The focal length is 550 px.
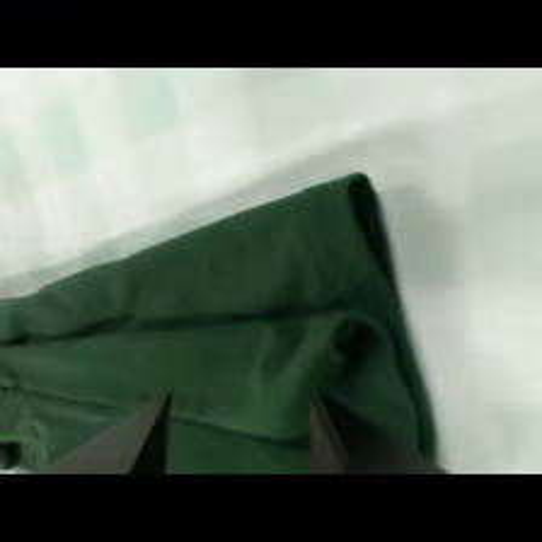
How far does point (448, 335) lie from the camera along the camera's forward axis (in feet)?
0.626

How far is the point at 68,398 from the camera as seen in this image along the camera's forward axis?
0.374 metres

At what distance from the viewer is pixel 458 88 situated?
0.159m

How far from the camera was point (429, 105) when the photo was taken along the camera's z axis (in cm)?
16.6

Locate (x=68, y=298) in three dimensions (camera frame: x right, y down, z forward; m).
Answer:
(-0.104, -0.001, 0.348)

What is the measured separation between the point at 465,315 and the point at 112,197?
0.192m

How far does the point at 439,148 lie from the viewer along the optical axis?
16.9cm

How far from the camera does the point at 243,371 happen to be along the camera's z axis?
10.13 inches

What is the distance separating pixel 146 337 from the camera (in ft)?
0.991

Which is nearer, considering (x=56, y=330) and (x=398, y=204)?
(x=398, y=204)

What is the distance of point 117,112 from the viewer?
0.269 m

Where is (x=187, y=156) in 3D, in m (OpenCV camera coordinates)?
(-0.021, -0.065, 0.247)

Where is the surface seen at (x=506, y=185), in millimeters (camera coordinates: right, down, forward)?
(78, -33, 160)

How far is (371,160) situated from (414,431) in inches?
4.03

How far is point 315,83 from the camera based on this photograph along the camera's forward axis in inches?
7.46

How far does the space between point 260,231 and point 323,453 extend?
94 mm

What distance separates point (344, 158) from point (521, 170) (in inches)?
2.26

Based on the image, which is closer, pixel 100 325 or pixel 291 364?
pixel 291 364

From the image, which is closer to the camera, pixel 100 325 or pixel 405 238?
pixel 405 238

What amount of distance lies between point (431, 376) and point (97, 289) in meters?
0.195

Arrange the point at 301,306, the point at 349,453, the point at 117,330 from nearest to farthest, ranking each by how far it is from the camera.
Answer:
the point at 349,453 → the point at 301,306 → the point at 117,330

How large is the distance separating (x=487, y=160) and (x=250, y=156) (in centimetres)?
9.2

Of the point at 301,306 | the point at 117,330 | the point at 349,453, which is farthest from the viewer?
the point at 117,330
